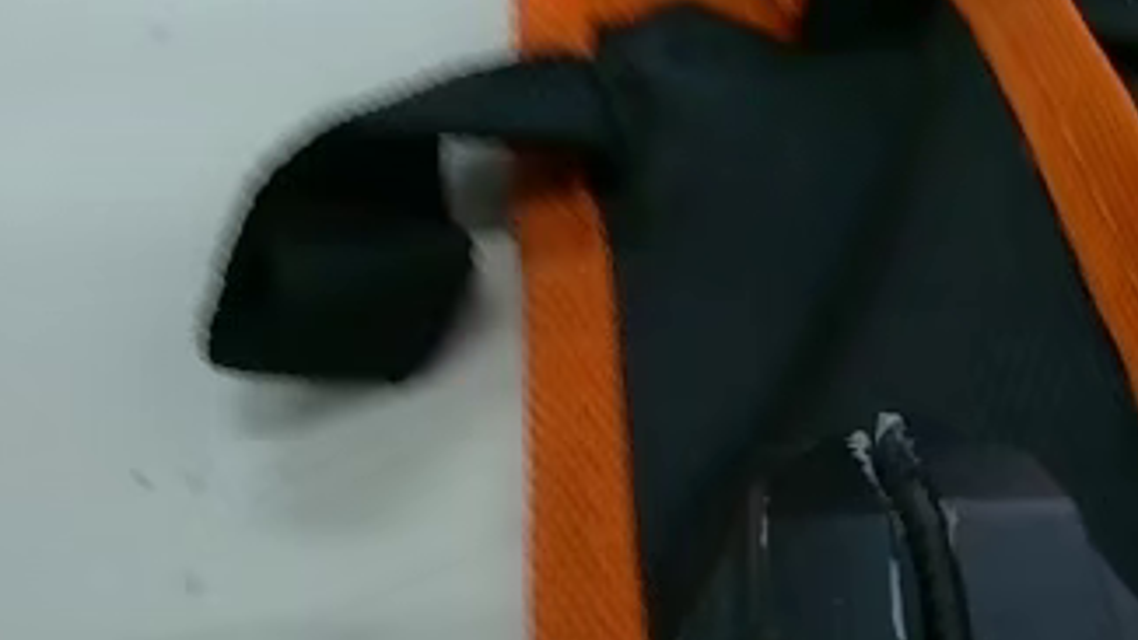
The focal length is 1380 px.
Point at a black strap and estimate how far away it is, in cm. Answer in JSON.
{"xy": [344, 278], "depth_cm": 12.6}
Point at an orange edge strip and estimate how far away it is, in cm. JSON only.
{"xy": [586, 603], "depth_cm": 11.7}
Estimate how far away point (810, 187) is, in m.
0.145
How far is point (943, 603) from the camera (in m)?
0.068
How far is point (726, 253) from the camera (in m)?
0.140
